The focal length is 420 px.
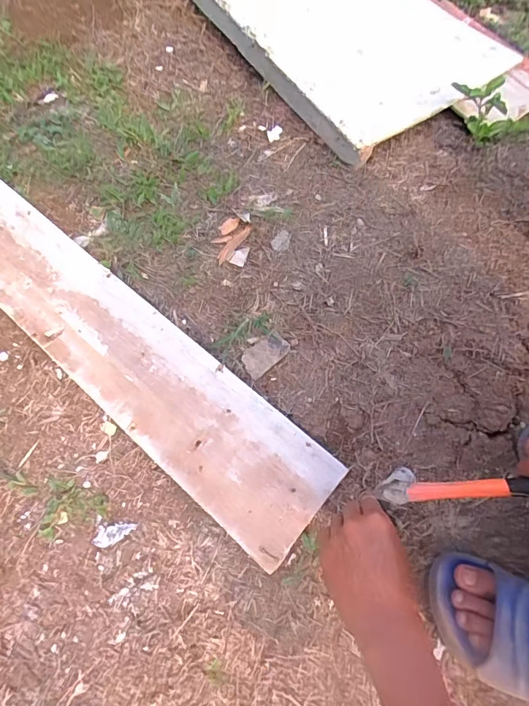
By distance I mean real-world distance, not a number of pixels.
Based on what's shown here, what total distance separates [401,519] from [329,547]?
0.516ft

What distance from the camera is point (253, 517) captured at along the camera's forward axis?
525 millimetres

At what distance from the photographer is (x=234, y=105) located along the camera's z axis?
0.862 m

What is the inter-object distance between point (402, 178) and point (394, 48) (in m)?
0.289

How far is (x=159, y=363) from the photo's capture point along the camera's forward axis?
61.3 cm

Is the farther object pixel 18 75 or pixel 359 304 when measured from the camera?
pixel 18 75

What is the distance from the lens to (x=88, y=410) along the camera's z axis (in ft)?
1.992

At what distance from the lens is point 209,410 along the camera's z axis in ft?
1.904

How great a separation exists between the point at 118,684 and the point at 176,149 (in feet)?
2.737

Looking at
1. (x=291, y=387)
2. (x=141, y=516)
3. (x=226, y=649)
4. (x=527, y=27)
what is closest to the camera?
(x=226, y=649)

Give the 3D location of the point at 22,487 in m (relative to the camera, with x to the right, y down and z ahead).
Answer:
(-0.331, 0.184, 0.570)

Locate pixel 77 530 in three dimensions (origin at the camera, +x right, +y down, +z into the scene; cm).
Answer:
(-24.3, 23.0, 54.3)

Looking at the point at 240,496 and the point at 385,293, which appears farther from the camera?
the point at 385,293

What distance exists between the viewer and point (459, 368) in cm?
61.4

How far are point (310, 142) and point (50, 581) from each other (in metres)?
0.838

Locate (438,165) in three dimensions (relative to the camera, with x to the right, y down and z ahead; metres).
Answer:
(0.328, -0.353, 0.785)

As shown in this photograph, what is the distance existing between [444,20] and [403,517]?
3.158 feet

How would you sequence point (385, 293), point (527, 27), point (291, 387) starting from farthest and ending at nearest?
point (527, 27) > point (385, 293) > point (291, 387)

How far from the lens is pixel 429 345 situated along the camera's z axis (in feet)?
2.077

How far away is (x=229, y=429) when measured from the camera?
1.872 ft

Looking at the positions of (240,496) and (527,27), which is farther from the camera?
(527,27)

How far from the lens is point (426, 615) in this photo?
1.585 ft

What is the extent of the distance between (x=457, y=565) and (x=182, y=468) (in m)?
0.351
